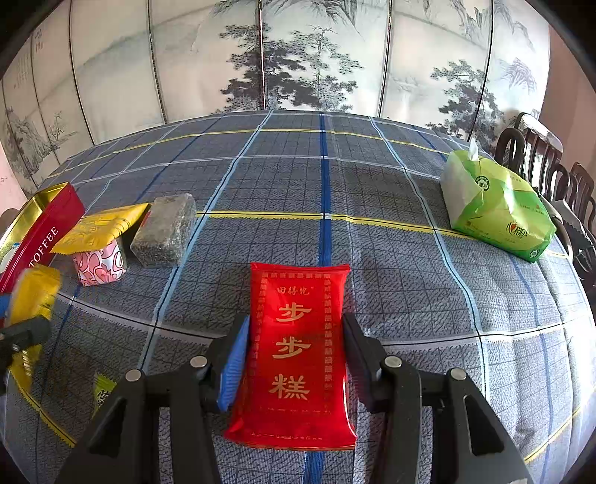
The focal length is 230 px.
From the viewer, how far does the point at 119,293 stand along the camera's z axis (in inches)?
5.35

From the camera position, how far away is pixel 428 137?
0.358 meters

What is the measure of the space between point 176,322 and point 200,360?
0.062 meters

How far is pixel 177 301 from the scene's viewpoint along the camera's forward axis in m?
0.135

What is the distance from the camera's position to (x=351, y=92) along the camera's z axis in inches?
28.90

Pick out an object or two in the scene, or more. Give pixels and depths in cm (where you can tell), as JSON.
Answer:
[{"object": "folding screen", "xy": [298, 67], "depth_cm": 64.3}, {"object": "green tissue pack", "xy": [495, 216]}, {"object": "red cake packet", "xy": [301, 353], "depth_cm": 10.5}, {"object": "quilted blue-grey plaid cloth", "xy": [372, 194], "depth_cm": 21.0}, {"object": "grey block", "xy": [163, 234], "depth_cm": 13.8}]

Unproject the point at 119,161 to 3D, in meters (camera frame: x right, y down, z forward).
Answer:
(-0.325, -0.181, 0.309)

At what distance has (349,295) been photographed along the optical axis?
0.138 meters

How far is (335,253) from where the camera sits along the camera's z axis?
6.32 inches

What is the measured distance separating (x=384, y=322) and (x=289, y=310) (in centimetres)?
5.8

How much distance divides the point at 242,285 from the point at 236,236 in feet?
0.149

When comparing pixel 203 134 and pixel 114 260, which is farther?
pixel 203 134

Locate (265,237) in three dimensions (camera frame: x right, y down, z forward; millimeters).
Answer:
(-21, -15, 171)

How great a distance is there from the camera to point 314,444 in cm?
7.8

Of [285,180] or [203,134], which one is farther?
[203,134]

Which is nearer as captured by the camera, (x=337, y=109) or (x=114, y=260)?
(x=114, y=260)

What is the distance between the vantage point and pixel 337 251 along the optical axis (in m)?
0.162

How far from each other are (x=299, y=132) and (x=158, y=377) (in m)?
0.353
